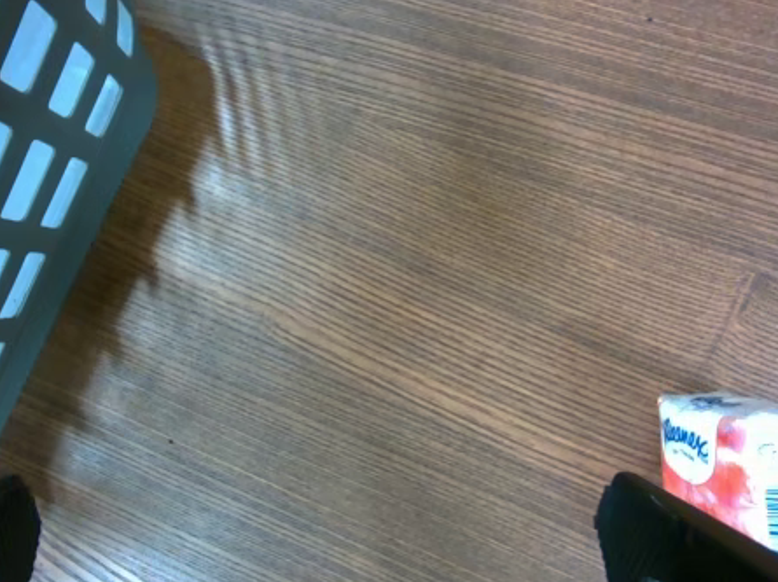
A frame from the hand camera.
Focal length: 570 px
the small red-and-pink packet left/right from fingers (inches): 4.9 right
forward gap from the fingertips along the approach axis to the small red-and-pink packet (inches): 2.2
